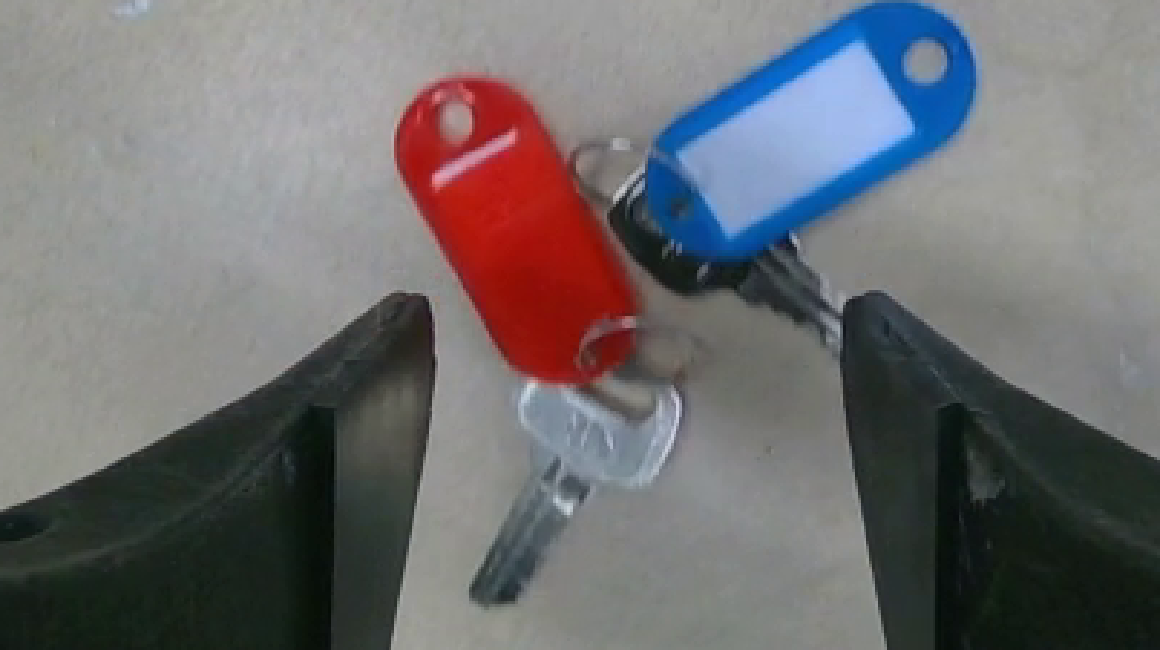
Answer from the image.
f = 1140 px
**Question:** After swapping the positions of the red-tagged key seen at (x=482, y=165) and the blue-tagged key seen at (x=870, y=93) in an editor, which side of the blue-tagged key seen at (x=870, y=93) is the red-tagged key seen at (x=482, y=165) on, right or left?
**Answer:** right

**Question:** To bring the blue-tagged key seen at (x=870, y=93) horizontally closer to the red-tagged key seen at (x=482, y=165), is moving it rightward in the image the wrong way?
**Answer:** yes

